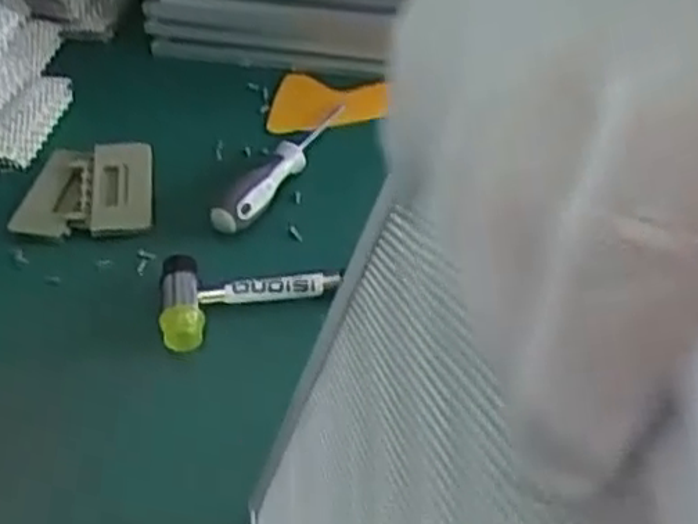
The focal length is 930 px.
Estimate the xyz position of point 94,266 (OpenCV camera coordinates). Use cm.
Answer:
(-16.6, 0.3, 60.0)

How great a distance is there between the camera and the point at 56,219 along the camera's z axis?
633mm

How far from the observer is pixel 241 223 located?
2.016 feet

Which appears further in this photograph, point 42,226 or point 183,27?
point 183,27

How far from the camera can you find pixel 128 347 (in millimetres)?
592

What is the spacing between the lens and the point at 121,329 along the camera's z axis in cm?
59.4

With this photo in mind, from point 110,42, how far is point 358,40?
219 mm

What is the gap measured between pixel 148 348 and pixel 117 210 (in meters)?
0.106

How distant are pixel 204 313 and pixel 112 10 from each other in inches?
13.84

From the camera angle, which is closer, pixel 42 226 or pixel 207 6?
pixel 42 226

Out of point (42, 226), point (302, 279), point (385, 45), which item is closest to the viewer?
point (302, 279)

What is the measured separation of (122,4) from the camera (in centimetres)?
77.9

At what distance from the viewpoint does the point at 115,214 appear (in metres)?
0.636

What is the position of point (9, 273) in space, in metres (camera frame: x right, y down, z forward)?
(-0.225, 0.008, 0.606)

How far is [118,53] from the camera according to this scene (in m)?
0.790

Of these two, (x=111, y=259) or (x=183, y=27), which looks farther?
(x=183, y=27)

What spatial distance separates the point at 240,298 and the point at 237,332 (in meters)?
0.026

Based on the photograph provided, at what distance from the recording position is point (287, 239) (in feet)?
2.046

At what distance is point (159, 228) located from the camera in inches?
25.13

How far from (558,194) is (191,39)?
2.228ft

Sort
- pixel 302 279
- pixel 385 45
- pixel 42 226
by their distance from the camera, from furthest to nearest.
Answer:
1. pixel 385 45
2. pixel 42 226
3. pixel 302 279

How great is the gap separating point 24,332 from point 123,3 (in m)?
0.325

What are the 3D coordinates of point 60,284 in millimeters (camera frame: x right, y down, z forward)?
(-187, 15, 594)
